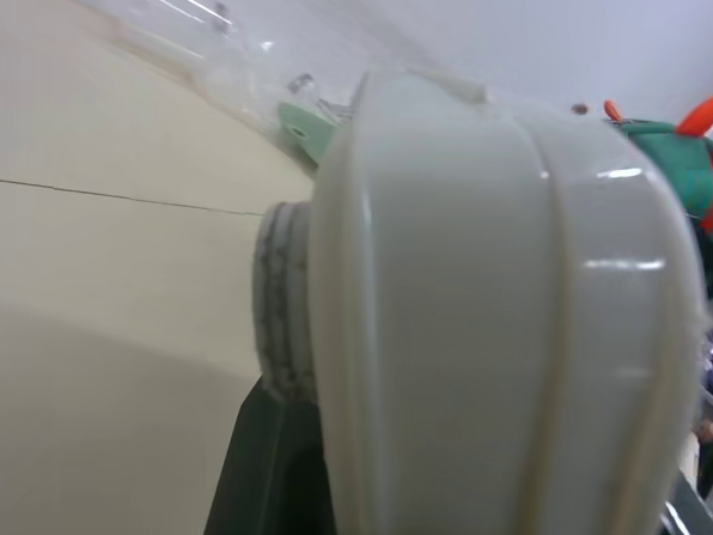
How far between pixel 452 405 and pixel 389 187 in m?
0.028

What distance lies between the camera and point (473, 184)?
0.061 meters

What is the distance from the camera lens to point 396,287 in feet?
0.186

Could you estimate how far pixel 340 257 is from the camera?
0.058 m

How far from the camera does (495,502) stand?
0.057 metres

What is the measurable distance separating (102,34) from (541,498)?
58.9cm

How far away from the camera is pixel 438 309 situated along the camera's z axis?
0.056 meters

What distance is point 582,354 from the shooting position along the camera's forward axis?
0.056m

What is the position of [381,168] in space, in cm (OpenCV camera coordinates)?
(0.3, -1.3, 6.1)

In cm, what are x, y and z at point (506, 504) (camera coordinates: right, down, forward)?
(1.8, 2.9, 5.7)

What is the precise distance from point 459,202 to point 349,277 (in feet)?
0.055

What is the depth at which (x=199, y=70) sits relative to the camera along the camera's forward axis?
56.2cm

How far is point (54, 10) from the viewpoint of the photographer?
0.470m

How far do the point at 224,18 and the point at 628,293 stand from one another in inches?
24.85

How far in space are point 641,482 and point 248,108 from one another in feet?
1.913

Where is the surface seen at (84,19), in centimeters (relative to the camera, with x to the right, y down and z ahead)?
(-28.6, -26.1, 49.1)

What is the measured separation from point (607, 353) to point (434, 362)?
0.021 metres

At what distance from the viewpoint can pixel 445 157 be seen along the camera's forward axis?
0.207ft
